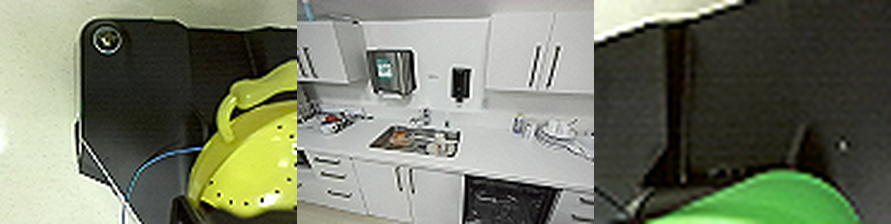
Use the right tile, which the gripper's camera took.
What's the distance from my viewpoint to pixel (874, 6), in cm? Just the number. 42.9
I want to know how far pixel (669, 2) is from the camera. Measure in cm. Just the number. 70.0
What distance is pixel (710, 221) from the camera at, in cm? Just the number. 11.2
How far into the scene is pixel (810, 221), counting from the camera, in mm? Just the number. 122
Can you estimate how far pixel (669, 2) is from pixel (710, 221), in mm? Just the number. 632
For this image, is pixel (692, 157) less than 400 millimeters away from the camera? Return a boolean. false
